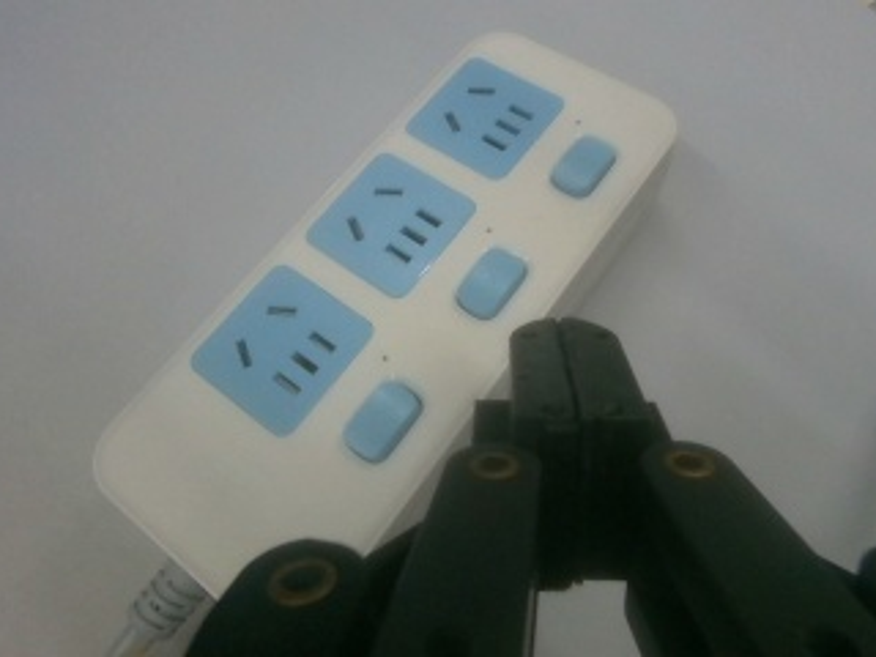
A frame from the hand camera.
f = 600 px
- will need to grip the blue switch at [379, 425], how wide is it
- Approximately 0.5 in.
